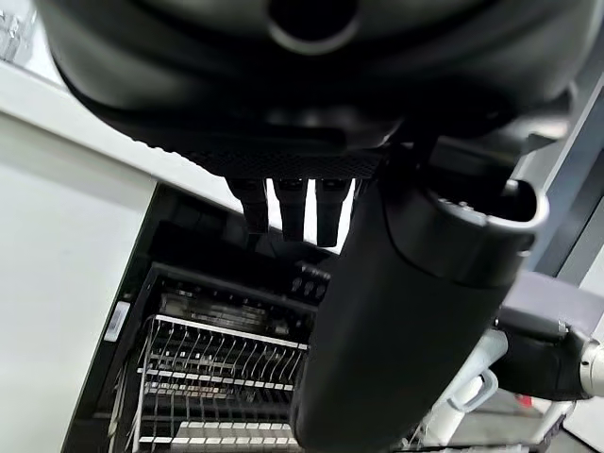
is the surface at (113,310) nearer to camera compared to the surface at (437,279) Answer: no
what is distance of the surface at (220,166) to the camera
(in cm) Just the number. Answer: 7.7
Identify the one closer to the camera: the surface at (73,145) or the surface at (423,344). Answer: surface at (423,344)
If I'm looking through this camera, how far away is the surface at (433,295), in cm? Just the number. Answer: 6.2
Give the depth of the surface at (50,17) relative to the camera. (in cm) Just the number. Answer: 4.2
